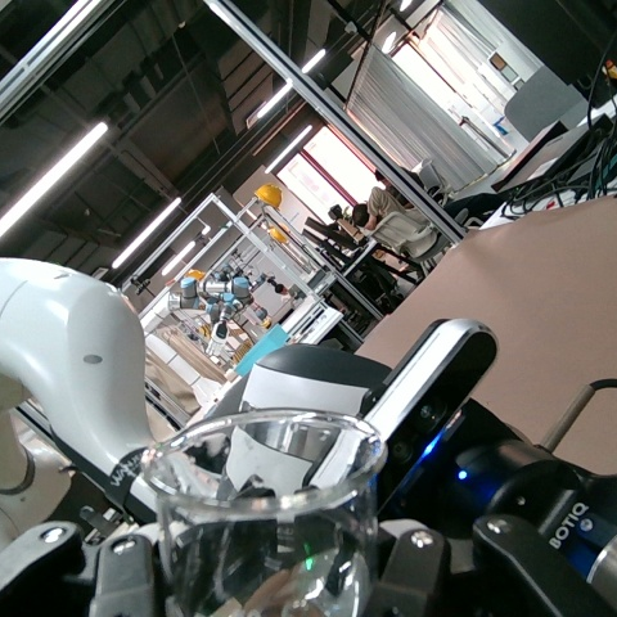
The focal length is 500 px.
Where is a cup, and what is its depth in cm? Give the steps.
Location: (265, 501)
Edge pixels: (157, 512), (375, 512)
Span in pixels = 375 - 157 = 218 px
Physical span ≈ 4.6 cm
Distance = focal length × physical span / span in pixels = 500 × 4.6 / 218 = 10.6 cm
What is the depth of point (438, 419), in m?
0.177
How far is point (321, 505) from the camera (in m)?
0.098
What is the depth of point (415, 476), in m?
0.190
